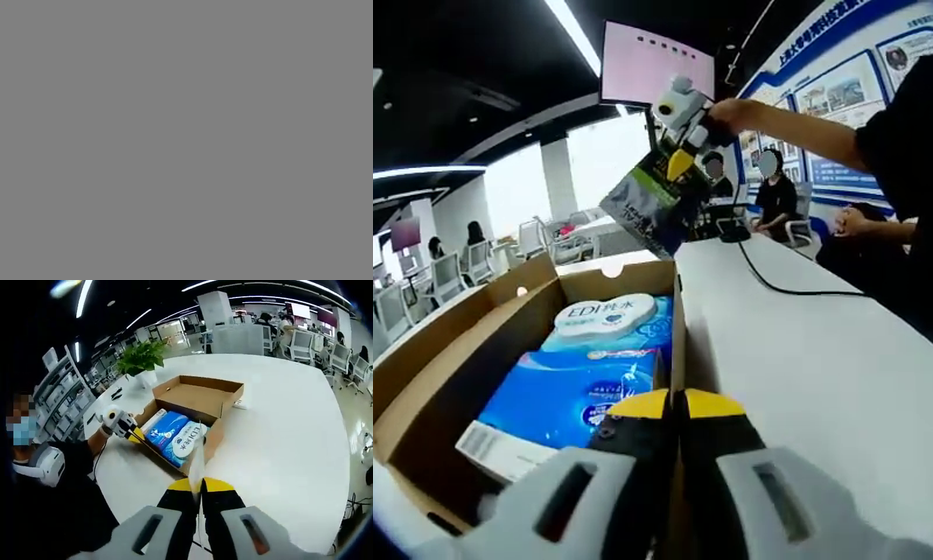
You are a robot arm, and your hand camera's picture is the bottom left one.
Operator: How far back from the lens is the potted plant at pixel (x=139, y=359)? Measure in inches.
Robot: 25.5
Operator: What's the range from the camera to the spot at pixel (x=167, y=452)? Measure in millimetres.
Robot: 315
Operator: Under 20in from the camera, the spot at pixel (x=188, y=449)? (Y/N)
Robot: Y.
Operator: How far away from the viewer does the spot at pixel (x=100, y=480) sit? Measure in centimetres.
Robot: 37.0
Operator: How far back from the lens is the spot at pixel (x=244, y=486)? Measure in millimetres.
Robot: 247
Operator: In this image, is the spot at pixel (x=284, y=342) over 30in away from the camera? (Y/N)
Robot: Y.
